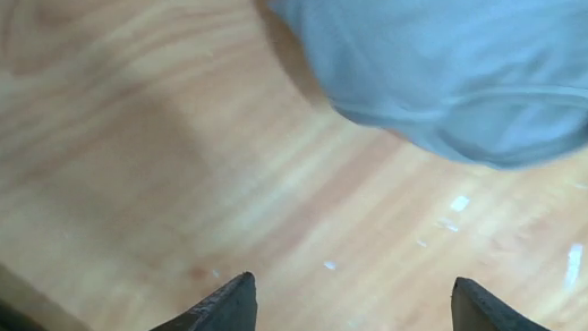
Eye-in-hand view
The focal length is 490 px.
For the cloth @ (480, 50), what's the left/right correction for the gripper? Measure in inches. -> 2.0 in to the right
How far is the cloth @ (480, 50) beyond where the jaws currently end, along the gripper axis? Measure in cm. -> 10.2 cm
